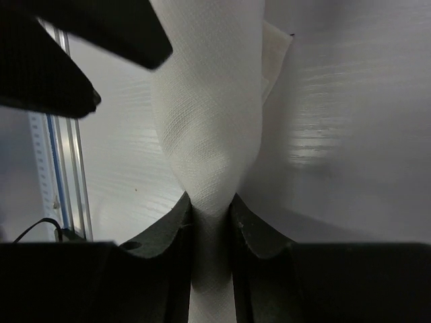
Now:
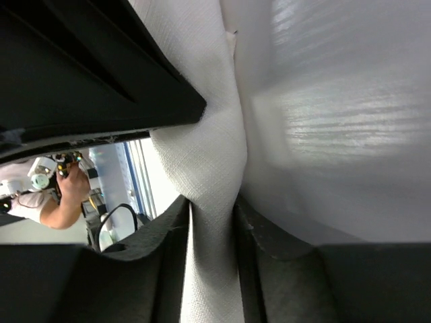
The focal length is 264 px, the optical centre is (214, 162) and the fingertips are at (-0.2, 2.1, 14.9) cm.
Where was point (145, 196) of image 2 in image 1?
[76, 208]
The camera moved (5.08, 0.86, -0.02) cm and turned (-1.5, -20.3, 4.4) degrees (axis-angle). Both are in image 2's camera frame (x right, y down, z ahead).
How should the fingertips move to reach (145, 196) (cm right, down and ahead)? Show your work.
Same point in image 1: (76, 208)
Lens distortion: small
Corrected for the turn = (76, 208) rotated by (1.5, 20.3, -4.4) degrees = (184, 202)
Shift in x = 184 - 145 = 39 px
Pixels from centre = 184 - 214 = -30 px
Depth = (focal length * move right - pixels from centre * move ahead) / shift = (264 * 5.08 - (-30) * (-0.02)) / 39 = (1341.12 - 0.6) / 39 = 1340.52 / 39 = 34.4 cm
Right of the camera = (x - centre x) * depth / focal length = (145 - 214) * 34.4 / 264 = -9.0 cm
Down from the camera = (y - centre y) * depth / focal length = (196 - 162) * 34.4 / 264 = 4.4 cm
From the fingertips = (right, down, depth) - fingertips = (-9.0, 4.4, 34.4) - (-0.2, 2.1, 14.9) = (-8.8, 2.3, 19.5) cm
If I closed now, would that point be between the fingertips? no
